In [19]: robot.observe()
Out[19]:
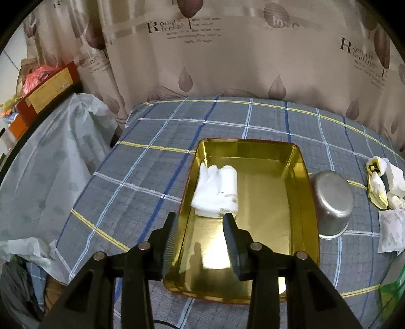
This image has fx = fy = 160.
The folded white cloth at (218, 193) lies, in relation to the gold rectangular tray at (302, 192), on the left side of it in the image.
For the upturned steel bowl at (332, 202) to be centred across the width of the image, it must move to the left.
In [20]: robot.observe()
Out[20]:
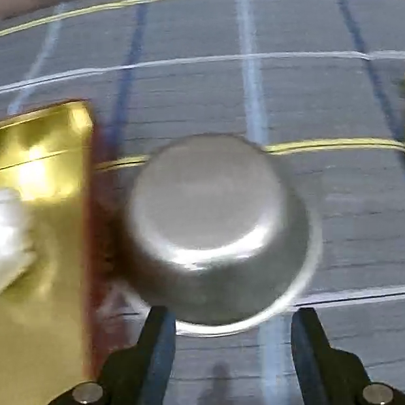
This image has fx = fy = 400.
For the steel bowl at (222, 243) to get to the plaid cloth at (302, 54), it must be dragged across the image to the right.
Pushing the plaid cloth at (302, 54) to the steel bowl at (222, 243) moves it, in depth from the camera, closer
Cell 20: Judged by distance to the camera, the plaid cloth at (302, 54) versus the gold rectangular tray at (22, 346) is farther.
